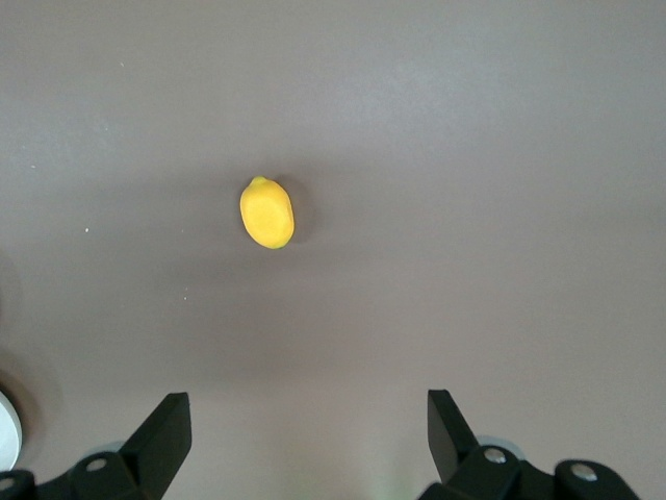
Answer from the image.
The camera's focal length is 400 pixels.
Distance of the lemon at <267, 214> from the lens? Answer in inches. Estimated at 18.8in.
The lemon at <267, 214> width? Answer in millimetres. It's about 62mm across.
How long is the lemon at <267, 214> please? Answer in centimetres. It comes to about 9.1cm.
